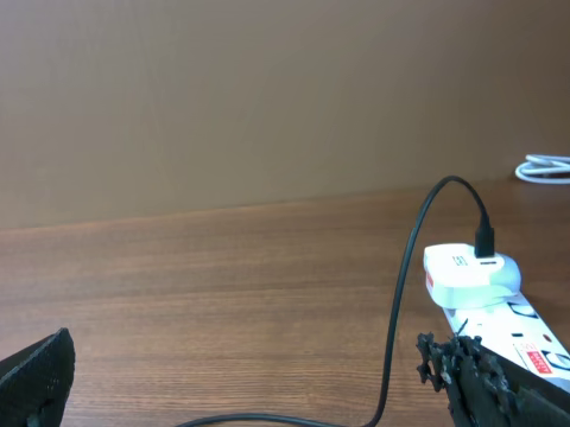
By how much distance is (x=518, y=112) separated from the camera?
0.571 metres

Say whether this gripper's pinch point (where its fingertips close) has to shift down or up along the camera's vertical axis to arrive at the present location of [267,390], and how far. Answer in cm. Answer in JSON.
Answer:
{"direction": "down", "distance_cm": 10.8}

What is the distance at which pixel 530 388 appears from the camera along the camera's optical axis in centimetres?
7.0

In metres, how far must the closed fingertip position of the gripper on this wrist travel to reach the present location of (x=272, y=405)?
0.230

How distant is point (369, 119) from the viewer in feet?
1.899

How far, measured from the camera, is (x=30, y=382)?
0.074 metres

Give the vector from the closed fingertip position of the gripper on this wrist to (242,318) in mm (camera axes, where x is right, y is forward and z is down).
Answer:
(-37, 295, 72)

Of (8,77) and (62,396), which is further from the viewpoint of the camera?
(8,77)

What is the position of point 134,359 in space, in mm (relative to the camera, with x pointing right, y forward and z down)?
(-141, 352, 138)

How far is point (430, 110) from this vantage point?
1.876ft

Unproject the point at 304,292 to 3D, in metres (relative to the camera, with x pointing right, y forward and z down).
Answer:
(0.020, 0.417, 0.085)

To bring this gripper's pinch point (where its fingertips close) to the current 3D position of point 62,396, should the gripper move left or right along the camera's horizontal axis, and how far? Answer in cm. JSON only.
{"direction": "left", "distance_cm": 4.6}

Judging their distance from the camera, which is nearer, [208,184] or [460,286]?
[460,286]

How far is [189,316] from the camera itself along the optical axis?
40.1 cm

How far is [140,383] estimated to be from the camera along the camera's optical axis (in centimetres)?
32.7

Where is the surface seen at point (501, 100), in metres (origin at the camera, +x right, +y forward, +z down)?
(0.307, 0.564, -0.161)

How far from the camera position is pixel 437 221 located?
521 millimetres

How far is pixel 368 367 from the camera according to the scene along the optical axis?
31.9cm

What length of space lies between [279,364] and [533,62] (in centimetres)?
52.3

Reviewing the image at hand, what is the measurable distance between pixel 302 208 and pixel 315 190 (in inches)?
1.72

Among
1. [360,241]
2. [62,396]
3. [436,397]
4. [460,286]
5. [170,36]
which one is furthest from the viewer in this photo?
[170,36]

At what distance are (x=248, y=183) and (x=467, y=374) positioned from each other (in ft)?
1.823

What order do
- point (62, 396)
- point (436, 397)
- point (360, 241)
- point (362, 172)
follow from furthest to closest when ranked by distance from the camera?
point (362, 172) > point (360, 241) > point (436, 397) > point (62, 396)

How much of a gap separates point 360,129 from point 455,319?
0.332m

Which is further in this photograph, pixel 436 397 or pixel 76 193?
pixel 76 193

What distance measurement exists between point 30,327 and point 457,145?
24.36 inches

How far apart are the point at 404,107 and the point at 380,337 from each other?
1.171 ft
